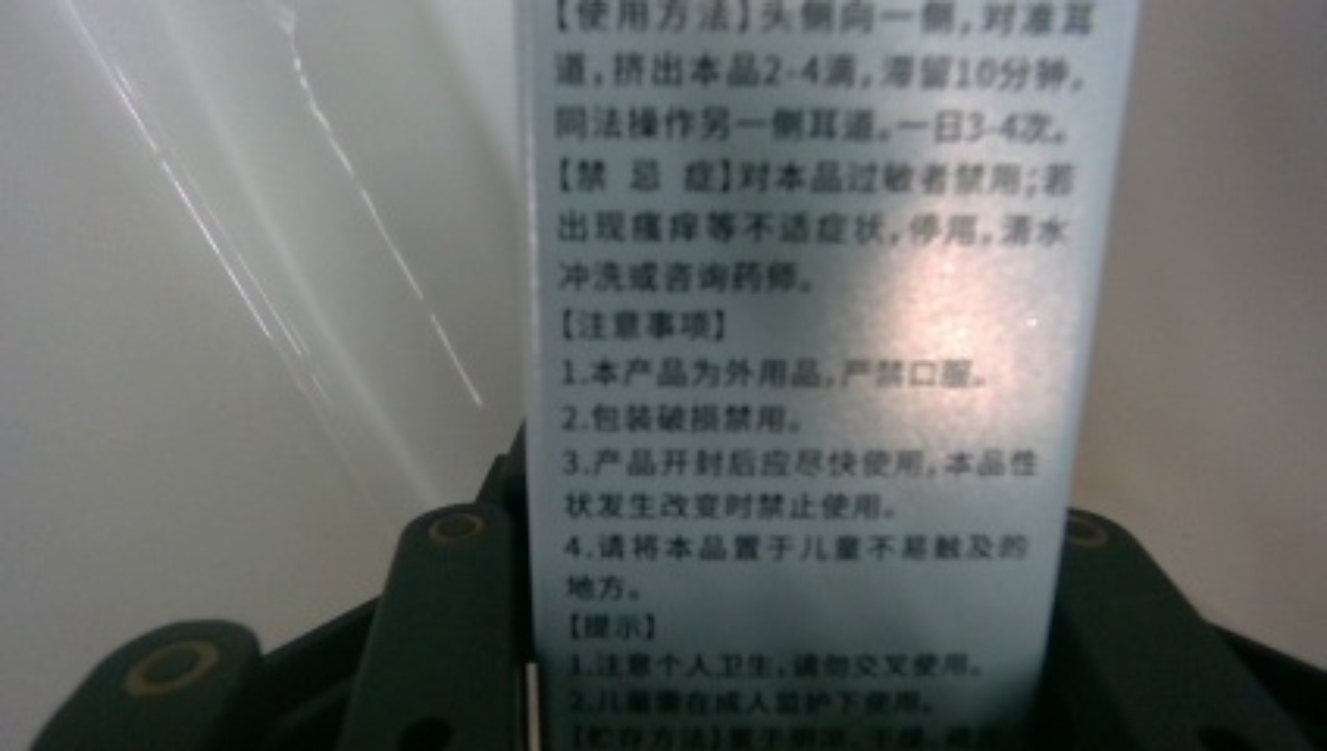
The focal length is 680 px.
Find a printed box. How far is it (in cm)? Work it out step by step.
Position in the image: (799, 392)
Edge pixels: (530, 375), (1084, 375)
Size in the image = 1084 - 530 = 554 px
Physical size ~ 4.8 cm
Distance from the camera = focal length * physical size / size in the image = 680 * 4.8 / 554 = 5.9 cm
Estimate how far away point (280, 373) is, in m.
0.151
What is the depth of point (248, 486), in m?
0.156
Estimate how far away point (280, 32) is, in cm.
13.5
